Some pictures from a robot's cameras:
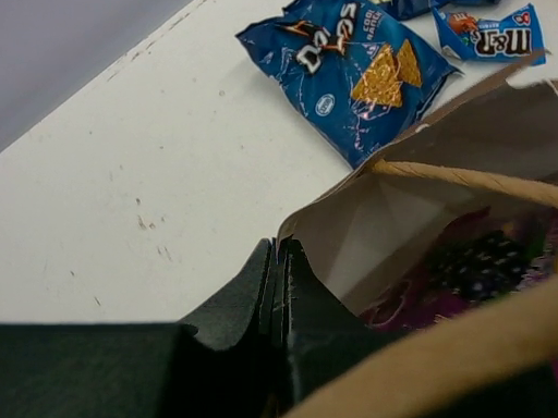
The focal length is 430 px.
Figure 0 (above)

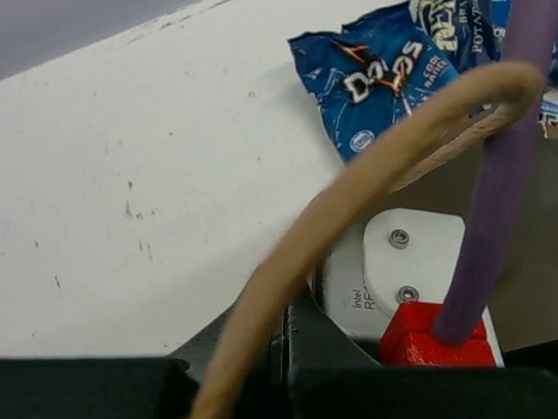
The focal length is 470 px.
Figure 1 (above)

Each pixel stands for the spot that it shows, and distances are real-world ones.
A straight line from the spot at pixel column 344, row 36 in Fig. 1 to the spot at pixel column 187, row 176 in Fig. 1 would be 215 mm long.
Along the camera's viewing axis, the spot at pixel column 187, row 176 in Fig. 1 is 489 mm out.
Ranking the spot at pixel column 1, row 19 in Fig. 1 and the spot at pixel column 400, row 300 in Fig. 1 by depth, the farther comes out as the spot at pixel column 1, row 19 in Fig. 1.
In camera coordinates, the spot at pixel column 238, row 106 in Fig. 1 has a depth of 520 mm.
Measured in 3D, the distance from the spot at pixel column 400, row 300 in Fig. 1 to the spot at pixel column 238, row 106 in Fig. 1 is 433 mm.
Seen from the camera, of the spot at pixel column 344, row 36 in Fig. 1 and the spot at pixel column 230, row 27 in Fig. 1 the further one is the spot at pixel column 230, row 27 in Fig. 1.
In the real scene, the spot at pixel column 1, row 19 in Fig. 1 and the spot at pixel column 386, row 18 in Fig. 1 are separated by 432 mm, point to point.
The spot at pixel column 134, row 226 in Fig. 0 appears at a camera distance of 490 mm.
